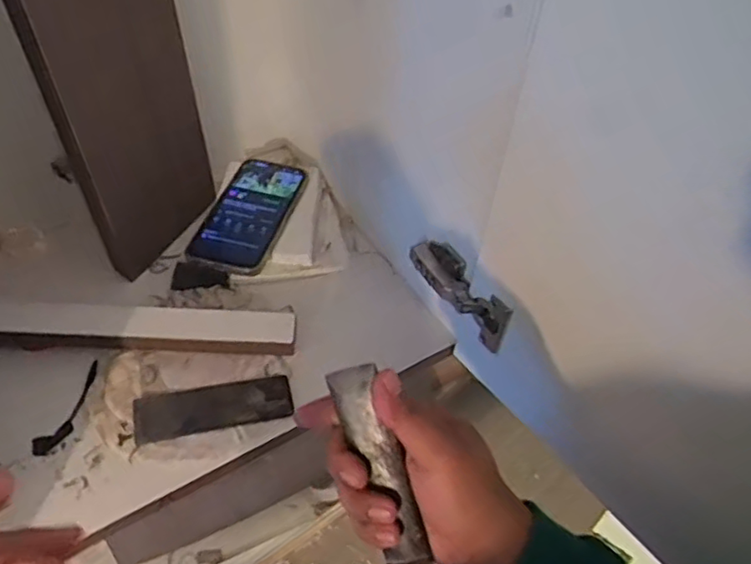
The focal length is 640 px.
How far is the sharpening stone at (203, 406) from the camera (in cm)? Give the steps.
Edges: (133, 422), (291, 392)
Real size ≈ 14.1 cm
Size in pixels = √((291 - 133)² + (422 - 392)²) = 161 px
Distance = focal length · real size / size in pixels = 640 · 14.1 / 161 = 56.0 cm
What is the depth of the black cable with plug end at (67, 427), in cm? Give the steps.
Edges: (98, 366), (31, 452)
Real size ≈ 9.4 cm
Size in pixels = √((98 - 31)² + (452 - 366)²) = 109 px
Distance = focal length · real size / size in pixels = 640 · 9.4 / 109 = 55.2 cm
